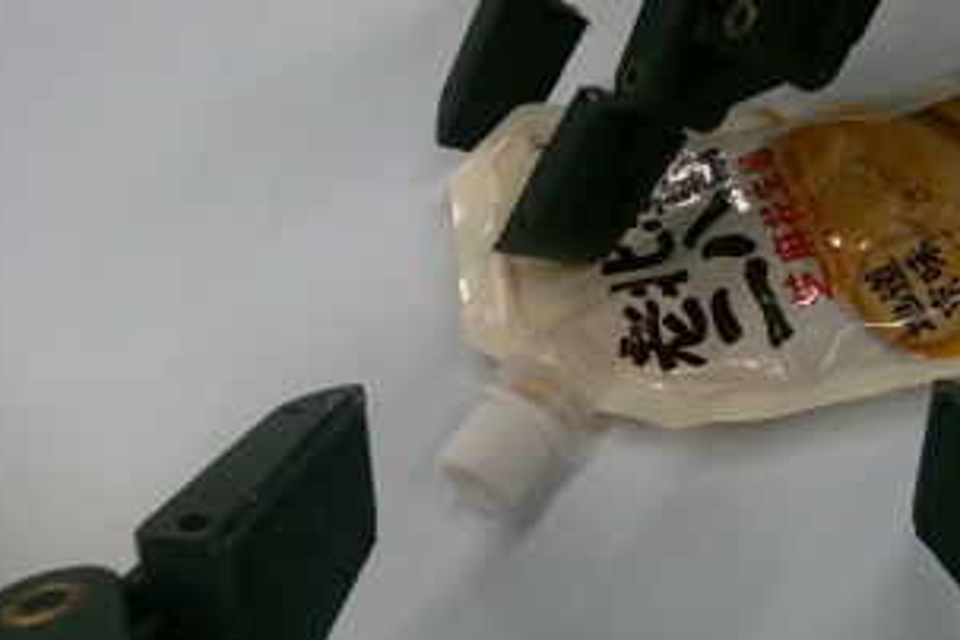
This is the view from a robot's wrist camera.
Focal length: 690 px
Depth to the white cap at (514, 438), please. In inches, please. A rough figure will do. 5 in, roughly.
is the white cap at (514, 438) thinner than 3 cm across yes
